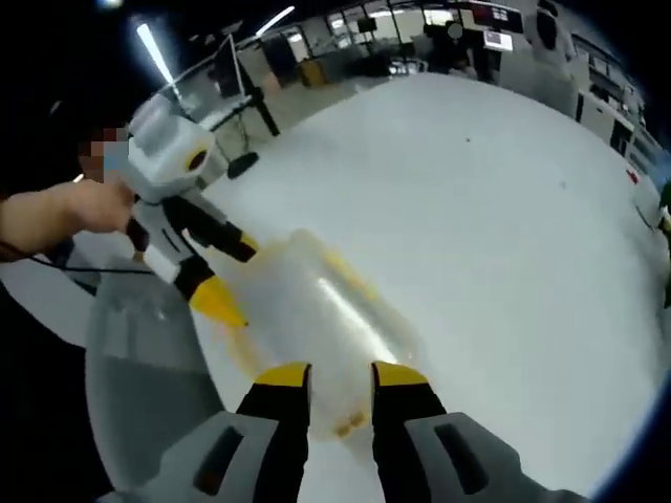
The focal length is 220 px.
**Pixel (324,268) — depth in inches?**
10.8 inches

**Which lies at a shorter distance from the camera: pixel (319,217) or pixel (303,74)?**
pixel (319,217)

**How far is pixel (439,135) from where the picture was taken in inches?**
14.8 inches

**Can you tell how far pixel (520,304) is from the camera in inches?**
7.0 inches

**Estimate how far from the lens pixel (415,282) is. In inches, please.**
9.1 inches

